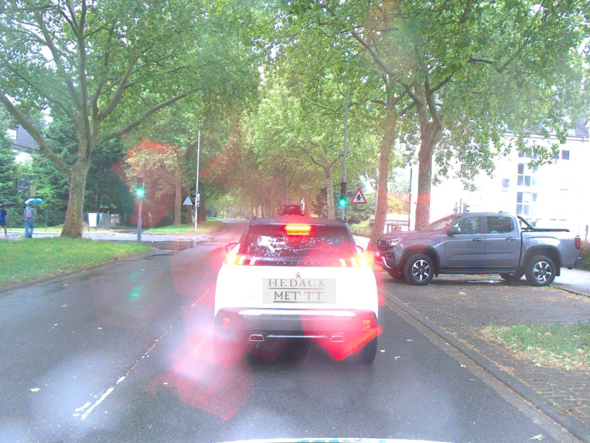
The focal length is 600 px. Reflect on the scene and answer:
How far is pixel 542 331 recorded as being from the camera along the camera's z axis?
781cm

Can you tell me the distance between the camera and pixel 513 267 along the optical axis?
15.2 metres

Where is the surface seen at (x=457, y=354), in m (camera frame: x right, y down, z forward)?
(1.89, 1.48, 6.92)

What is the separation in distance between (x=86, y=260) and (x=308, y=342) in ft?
44.4

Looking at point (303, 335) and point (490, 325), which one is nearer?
point (303, 335)

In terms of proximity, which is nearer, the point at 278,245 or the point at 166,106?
the point at 278,245

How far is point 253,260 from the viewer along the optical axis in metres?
5.98

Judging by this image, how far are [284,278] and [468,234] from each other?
1018 cm

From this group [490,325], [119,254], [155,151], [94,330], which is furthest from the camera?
[155,151]

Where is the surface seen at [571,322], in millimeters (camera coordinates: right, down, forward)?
(4333, 1513, 9239)

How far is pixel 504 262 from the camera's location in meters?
15.2

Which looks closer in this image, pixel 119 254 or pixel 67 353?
pixel 67 353

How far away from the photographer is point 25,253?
61.3ft

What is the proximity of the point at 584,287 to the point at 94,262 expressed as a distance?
1362 cm

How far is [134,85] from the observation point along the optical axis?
28930mm

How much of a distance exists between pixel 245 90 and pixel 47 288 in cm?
1779

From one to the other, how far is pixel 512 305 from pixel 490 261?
4.01 meters

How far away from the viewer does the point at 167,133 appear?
56250mm

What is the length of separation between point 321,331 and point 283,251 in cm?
84

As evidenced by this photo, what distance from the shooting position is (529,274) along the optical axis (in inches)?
599

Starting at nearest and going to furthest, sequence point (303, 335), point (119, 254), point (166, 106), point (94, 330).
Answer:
point (303, 335) < point (94, 330) < point (119, 254) < point (166, 106)

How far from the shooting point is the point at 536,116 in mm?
19430

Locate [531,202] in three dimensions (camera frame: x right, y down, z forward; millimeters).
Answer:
(22039, -1669, 54819)
